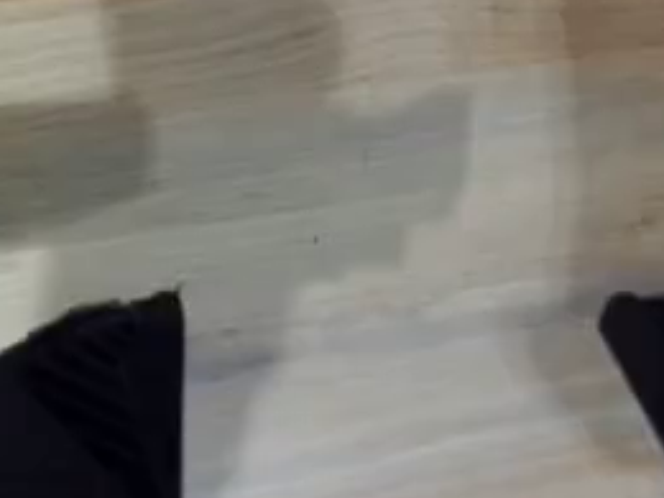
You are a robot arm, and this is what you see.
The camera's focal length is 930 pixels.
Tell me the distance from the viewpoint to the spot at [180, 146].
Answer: 34.5 centimetres
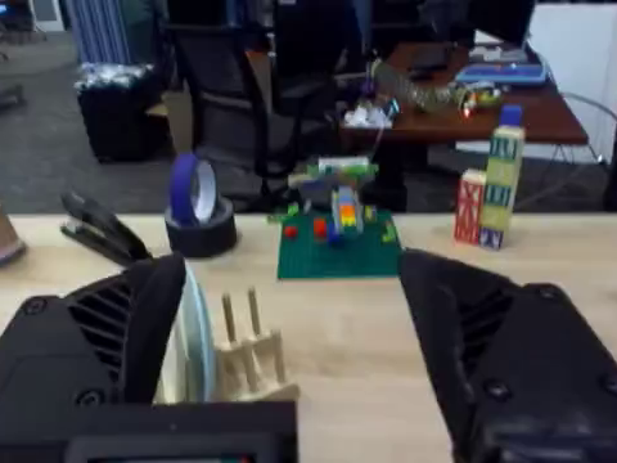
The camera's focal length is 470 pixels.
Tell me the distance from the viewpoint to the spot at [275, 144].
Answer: 202.8 centimetres
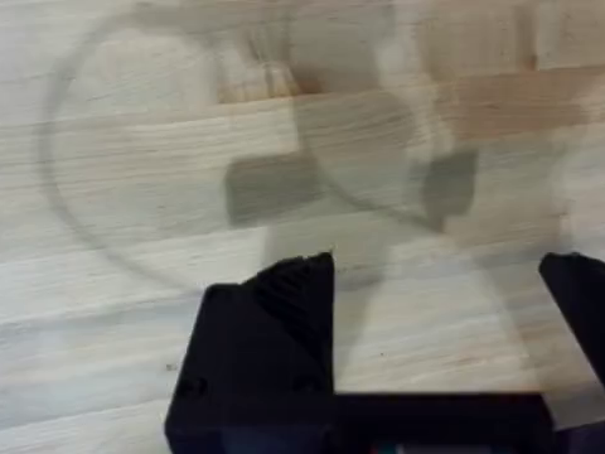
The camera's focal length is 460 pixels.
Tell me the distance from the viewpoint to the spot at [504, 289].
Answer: 39.5 centimetres
